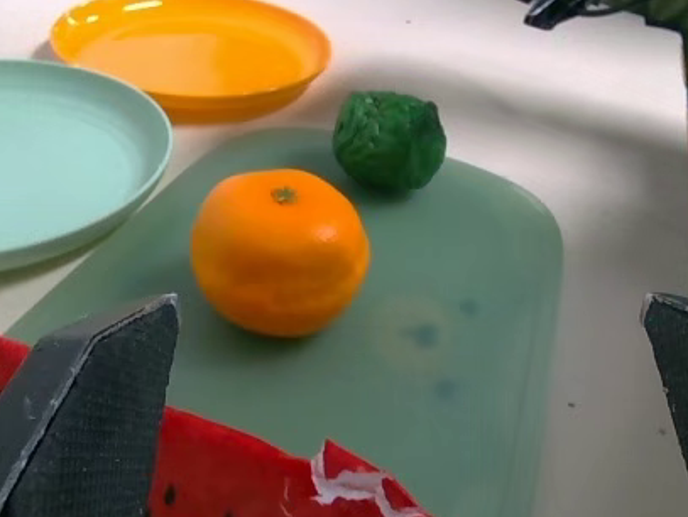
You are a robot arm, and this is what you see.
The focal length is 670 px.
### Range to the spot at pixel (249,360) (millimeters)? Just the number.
266

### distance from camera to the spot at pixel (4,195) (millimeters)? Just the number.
341

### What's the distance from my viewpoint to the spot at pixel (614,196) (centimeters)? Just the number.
39.0

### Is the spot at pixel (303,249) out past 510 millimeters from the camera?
No.

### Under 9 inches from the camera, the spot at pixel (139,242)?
No.

